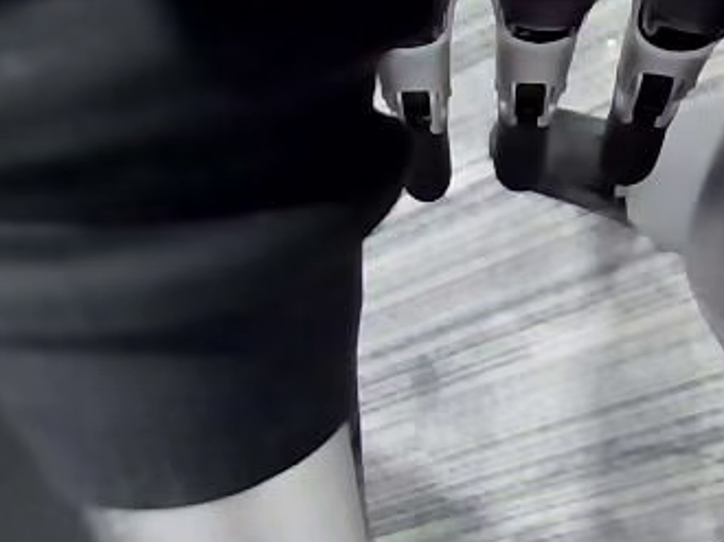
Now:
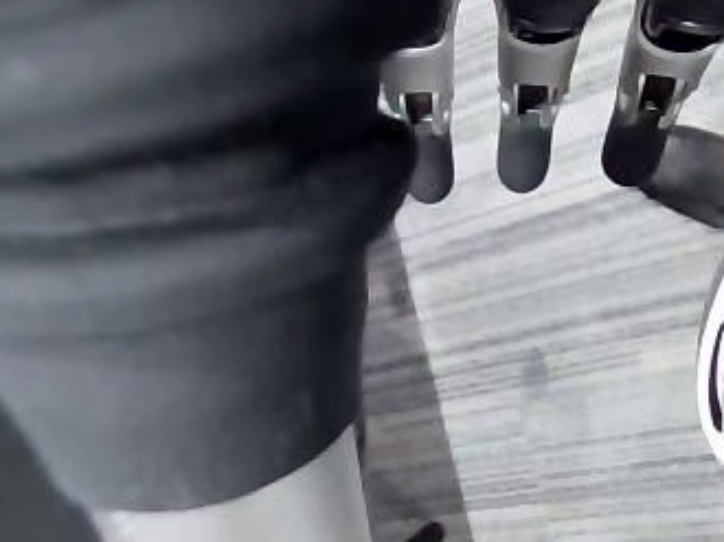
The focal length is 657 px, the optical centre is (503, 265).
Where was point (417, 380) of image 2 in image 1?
hidden
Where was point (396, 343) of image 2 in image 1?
hidden
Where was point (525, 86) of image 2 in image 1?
on the gripper
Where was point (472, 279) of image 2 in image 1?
hidden
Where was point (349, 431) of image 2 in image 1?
on the gripper
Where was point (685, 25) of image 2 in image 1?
on the gripper
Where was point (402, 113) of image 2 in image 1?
on the gripper
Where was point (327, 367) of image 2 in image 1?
on the gripper
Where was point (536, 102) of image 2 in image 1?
on the gripper
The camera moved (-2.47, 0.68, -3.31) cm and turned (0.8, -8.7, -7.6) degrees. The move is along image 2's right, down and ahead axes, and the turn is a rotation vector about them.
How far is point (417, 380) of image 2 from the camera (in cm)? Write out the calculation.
In image 1: hidden, so can't triangulate
Depth ≈ 68.1 cm
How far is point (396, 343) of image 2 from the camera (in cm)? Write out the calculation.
In image 1: hidden, so can't triangulate
Depth ≈ 68.9 cm
